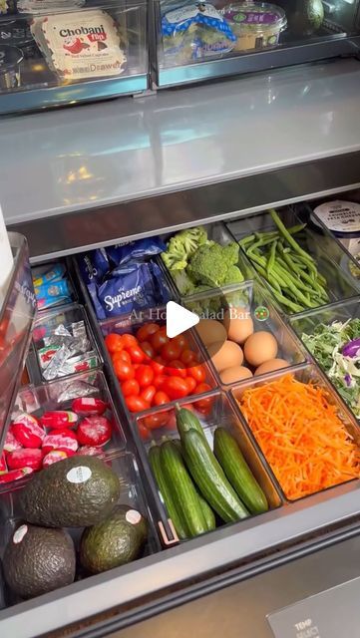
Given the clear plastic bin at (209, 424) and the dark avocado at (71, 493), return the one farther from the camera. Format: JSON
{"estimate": "clear plastic bin"}
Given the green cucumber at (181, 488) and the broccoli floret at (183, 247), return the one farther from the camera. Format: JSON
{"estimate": "broccoli floret"}
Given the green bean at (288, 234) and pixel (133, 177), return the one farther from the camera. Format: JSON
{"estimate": "green bean at (288, 234)"}
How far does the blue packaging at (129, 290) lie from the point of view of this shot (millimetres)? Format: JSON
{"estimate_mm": 1148}
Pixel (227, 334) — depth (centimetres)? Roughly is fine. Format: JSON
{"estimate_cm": 114}
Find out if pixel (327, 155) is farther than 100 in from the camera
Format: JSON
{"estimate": false}
